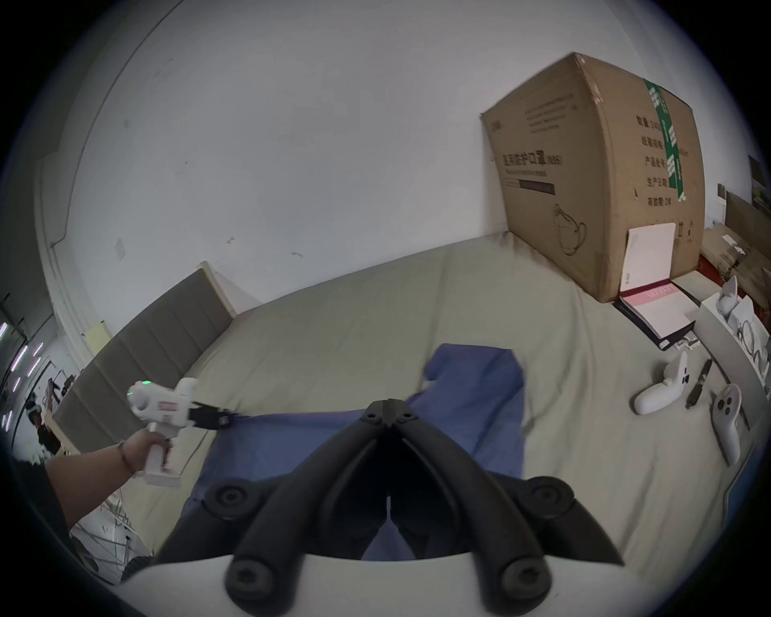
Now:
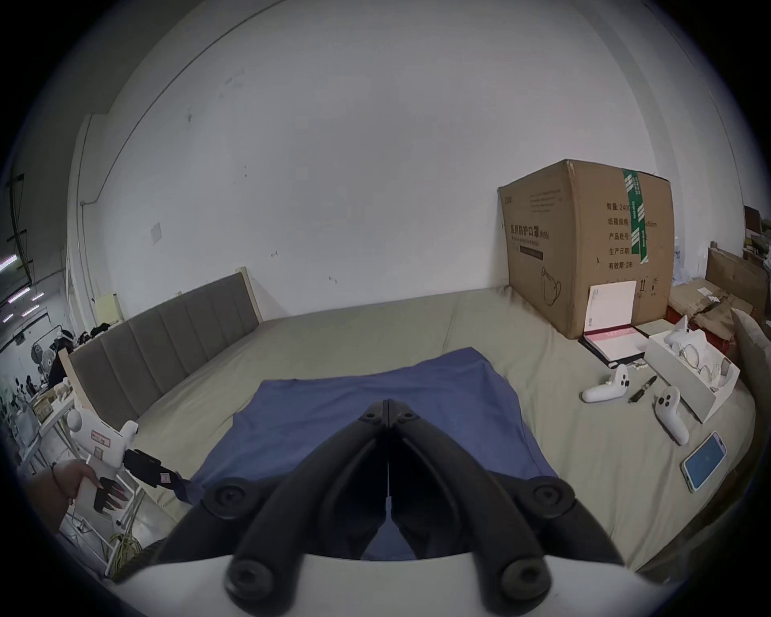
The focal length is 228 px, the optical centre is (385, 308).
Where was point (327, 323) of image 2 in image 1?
[296, 308]
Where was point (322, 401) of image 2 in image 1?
[277, 431]
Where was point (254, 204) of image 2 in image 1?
[199, 191]
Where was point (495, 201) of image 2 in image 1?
[479, 131]
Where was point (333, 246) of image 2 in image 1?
[289, 215]
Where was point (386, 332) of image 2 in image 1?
[358, 314]
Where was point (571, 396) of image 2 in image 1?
[619, 403]
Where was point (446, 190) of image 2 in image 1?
[414, 124]
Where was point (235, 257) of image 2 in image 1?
[193, 253]
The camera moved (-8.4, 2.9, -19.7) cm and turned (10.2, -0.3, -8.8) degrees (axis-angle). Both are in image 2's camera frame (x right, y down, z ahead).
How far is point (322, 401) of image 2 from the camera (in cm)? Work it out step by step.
Match in image 1: (277, 431)
Lens distortion: too large to triangulate
Depth ~ 50.8 cm
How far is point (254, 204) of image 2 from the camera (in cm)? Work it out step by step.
Match in image 1: (199, 191)
Lens distortion: too large to triangulate
Depth ~ 112.4 cm
